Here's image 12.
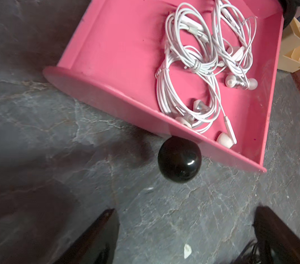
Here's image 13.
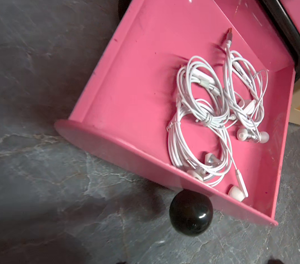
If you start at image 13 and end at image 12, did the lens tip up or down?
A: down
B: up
A
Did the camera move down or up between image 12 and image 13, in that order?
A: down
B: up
B
